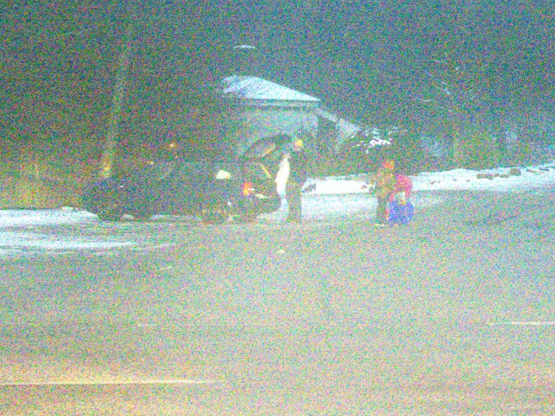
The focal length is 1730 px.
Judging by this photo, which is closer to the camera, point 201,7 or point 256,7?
point 256,7

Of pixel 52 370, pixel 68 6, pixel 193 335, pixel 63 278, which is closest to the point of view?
pixel 52 370

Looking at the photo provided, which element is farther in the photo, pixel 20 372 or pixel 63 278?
pixel 63 278

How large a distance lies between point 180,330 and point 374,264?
942 centimetres

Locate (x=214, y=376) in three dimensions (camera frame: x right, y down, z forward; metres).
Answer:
(-0.41, 1.09, 11.33)

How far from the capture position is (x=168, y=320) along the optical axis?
50.6 feet

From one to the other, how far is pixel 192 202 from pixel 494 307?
20818mm

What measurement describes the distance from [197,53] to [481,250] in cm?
2041

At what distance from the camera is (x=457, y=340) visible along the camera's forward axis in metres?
13.5

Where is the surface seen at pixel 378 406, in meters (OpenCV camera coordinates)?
(0.59, 1.15, 10.13)

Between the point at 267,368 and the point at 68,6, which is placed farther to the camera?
the point at 68,6

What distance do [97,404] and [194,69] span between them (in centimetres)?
3336

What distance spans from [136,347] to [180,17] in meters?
29.2

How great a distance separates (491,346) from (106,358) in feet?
10.0

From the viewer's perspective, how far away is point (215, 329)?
14.5 m

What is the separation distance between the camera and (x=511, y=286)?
20.3 m

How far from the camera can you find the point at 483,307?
657 inches

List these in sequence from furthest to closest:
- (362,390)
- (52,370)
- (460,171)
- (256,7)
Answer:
(460,171)
(256,7)
(52,370)
(362,390)

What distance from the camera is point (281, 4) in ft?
136

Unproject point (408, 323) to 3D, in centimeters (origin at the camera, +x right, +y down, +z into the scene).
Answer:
(114, 100, 1499)

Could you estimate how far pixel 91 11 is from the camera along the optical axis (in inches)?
1707

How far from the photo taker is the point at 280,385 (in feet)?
35.8

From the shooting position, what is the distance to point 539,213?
4009 centimetres
